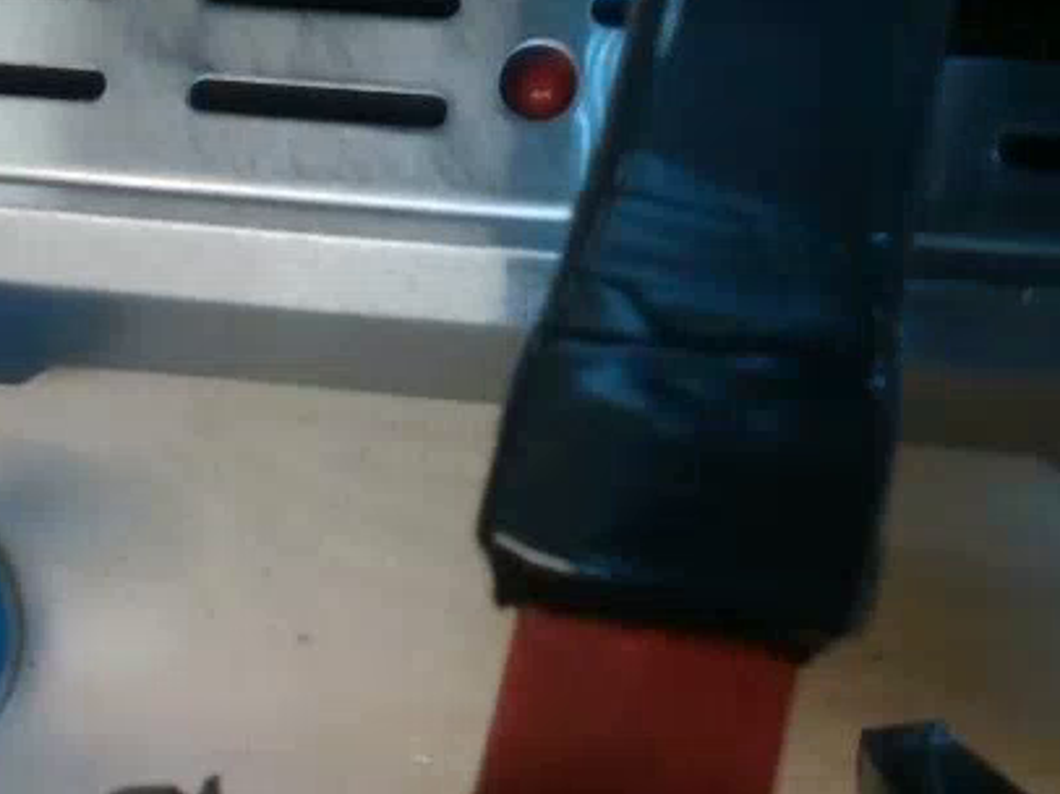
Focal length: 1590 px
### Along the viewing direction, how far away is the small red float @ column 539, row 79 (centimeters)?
It's 21.9 cm away.

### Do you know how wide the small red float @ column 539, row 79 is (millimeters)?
Approximately 11 mm.

